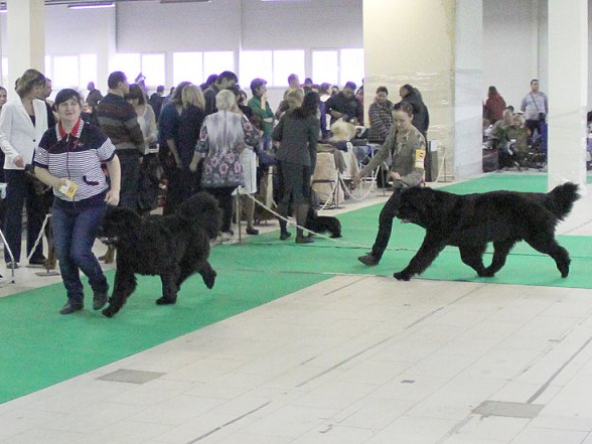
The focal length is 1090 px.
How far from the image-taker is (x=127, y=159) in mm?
9465

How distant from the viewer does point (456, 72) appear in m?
18.4

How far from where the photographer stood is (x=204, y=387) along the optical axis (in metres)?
5.56

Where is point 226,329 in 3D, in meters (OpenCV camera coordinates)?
(-0.45, 0.69, 7.00)

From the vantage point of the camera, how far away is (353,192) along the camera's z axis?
16.2 m

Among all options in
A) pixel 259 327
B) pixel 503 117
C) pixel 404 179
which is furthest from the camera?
pixel 503 117

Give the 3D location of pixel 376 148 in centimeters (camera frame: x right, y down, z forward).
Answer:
(124, -114, 1684)

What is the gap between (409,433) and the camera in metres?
4.72

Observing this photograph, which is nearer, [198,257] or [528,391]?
[528,391]

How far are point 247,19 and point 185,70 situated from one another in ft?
7.94

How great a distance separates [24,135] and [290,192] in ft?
9.78

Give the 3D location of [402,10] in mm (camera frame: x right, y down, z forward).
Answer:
(1807, -3598, 18516)

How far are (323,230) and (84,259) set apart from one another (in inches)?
168

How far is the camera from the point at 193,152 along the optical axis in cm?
1041

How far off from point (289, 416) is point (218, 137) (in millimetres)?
5375

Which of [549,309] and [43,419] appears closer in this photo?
[43,419]

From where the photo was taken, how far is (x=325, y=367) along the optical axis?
5.94 meters

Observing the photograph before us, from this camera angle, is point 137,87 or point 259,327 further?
point 137,87

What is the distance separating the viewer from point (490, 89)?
894 inches

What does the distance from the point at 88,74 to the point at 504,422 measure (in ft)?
94.6

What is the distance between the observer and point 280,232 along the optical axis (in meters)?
11.5

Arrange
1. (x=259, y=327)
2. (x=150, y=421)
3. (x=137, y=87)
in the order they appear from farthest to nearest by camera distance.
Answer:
(x=137, y=87) > (x=259, y=327) > (x=150, y=421)

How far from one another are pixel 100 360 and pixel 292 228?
5.95 meters
